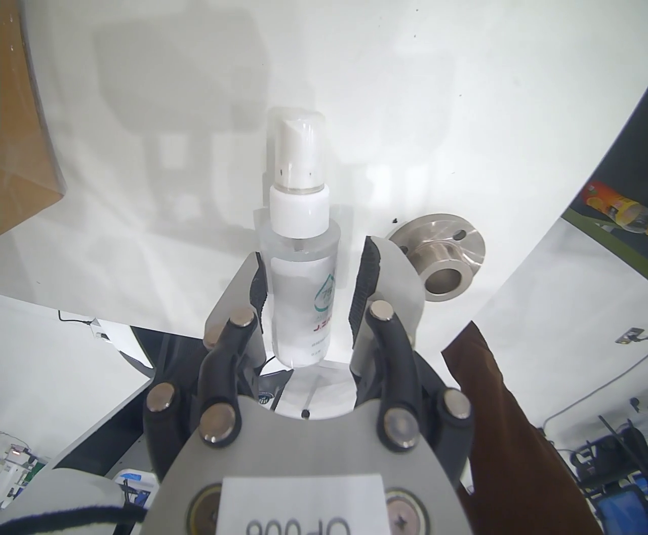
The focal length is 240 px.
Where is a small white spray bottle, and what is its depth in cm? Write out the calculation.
Pixel: (291, 284)
Endpoints: (260, 244), (339, 234)
Size in pixels = sqrt((339 - 260)^2 + (244 - 234)^2) = 80 px
Physical size: about 3.7 cm
Distance from the camera = focal length * physical size / size in pixels = 240 * 3.7 / 80 = 11.1 cm
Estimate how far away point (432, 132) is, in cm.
10.5
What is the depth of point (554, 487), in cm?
35.4
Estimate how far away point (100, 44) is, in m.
0.092
